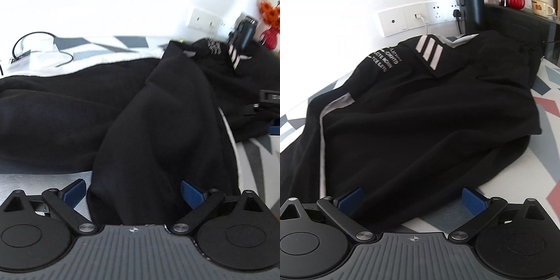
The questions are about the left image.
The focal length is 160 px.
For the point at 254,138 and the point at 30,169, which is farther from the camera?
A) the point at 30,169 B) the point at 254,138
B
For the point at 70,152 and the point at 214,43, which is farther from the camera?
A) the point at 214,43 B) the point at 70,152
A
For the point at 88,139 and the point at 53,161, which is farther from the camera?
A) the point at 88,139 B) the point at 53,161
A
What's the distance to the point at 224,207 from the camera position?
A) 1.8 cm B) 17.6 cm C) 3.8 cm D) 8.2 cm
D
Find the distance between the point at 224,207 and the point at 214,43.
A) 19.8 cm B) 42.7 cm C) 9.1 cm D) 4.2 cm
B
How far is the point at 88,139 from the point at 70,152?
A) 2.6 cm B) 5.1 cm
A
